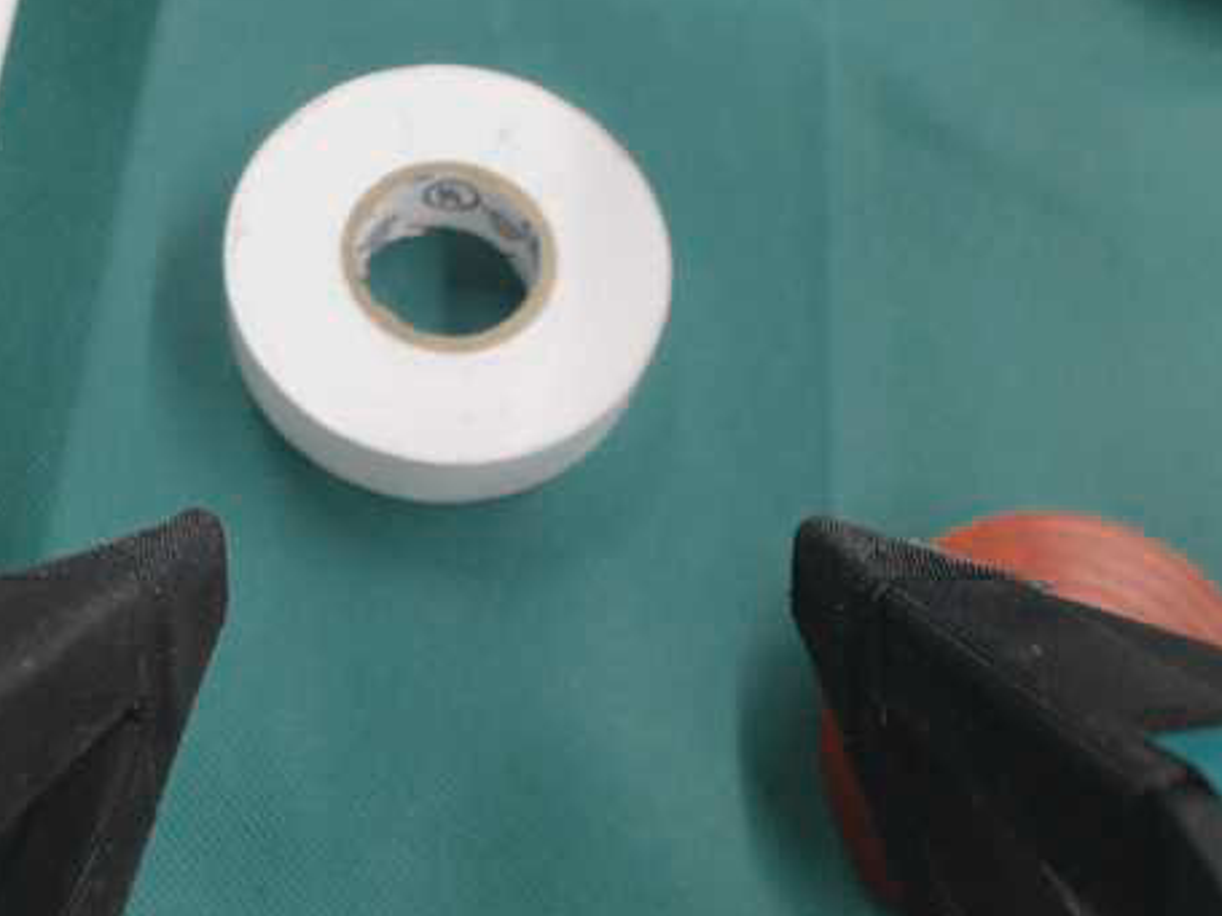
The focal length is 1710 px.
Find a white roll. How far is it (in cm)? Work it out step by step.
Position in the image: (406, 412)
Endpoints: (226, 283), (670, 283)
Size in pixels = 670 − 226 = 444 px
Real size ≈ 7.3 cm
Distance = focal length × real size ÷ size in pixels = 1710 × 7.3 ÷ 444 = 28.1 cm
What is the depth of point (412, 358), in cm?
27.7
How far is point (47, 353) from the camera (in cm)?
29.0
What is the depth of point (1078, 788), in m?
0.104
